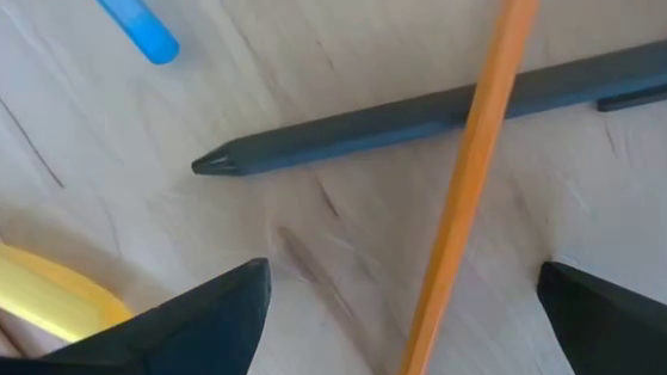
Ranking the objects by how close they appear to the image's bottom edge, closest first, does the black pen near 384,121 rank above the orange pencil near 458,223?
No.
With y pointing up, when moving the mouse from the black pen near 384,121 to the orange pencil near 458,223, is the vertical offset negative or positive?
Negative.
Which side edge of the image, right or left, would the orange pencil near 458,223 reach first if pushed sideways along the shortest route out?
Right.
